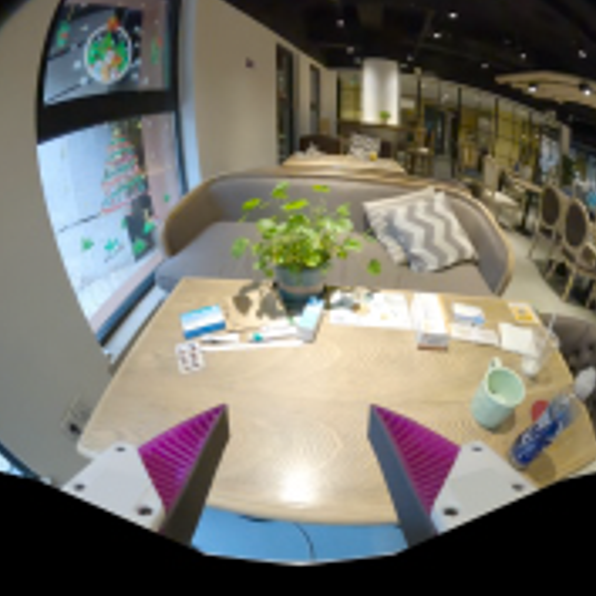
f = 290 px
distance to the point at [301, 75] minus distance to the point at [196, 122]:
7.0 ft.
the point at [291, 126] distance from lens:
13.5 ft.
the point at [196, 122] to the point at [291, 126] straight line:
9.7 ft.
the point at [489, 372] depth:
1.6 ft.
farther one between the point at [358, 385] and the point at [176, 213]:
The point at [176, 213].
